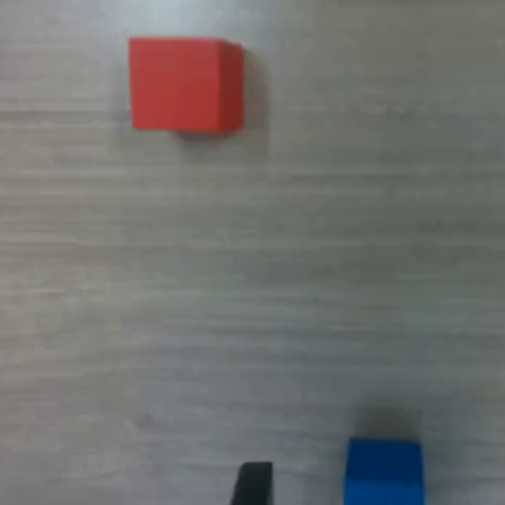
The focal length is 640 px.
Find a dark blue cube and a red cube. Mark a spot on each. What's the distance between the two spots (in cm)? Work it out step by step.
Dark blue cube: at (383, 471), depth ≈ 20.6 cm
Red cube: at (187, 83), depth ≈ 17.5 cm
Offset in the image plane ≈ 12.8 cm
Depth offset = 20.6 - 17.5 = 3.1 cm
Total distance = √(offset in the image plane² + depth offset²) = √(12.8² + 3.1²) = 13.2 cm
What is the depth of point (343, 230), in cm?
20.8
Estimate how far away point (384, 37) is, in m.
0.192
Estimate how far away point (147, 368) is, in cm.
22.8
